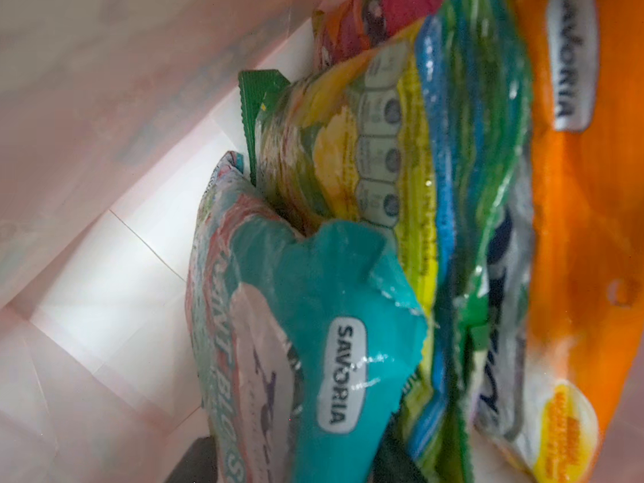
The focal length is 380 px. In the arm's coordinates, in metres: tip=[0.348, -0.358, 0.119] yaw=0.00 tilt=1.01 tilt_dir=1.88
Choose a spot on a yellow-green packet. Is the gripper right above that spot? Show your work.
Yellow-green packet: at (393, 138)
Going straight down, the gripper lands at: (290, 457)
Gap right in the picture: about 0.038 m
Gap up in the picture: about 0.062 m
Picture right, in the arm's axes = (cos(yaw), sin(yaw)) = (cos(0.00), sin(0.00)) = (1.000, 0.000)
Picture up, in the arm's axes = (-sin(yaw), cos(yaw)) = (0.000, 1.000)
Move = gap right * picture right + gap up * picture up = 0.038 * (1.000, 0.000) + 0.062 * (0.000, 1.000) = (0.038, 0.062) m
Goal = tip + move = (0.348, -0.358) + (0.038, 0.062) = (0.386, -0.296) m
Distance to move = sqrt(0.038^2 + 0.062^2) = 0.073 m
Lined up (within 0.02 m)? 0.073 >= 0.02, so no
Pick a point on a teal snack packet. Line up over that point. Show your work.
Teal snack packet: at (321, 323)
Going straight down, the gripper lands at: (290, 457)
Gap right in the picture: about 0.020 m
Gap up in the picture: about 0.022 m
Picture right, in the arm's axes = (cos(yaw), sin(yaw)) = (cos(0.00), sin(0.00)) = (1.000, 0.000)
Picture up, in the arm's axes = (-sin(yaw), cos(yaw)) = (0.000, 1.000)
Move = gap right * picture right + gap up * picture up = 0.020 * (1.000, 0.000) + 0.022 * (0.000, 1.000) = (0.020, 0.022) m
Goal = tip + move = (0.348, -0.358) + (0.020, 0.022) = (0.368, -0.336) m
Distance to move = sqrt(0.020^2 + 0.022^2) = 0.030 m
Lined up already (within 0.02 m)? 0.030 >= 0.02, so no
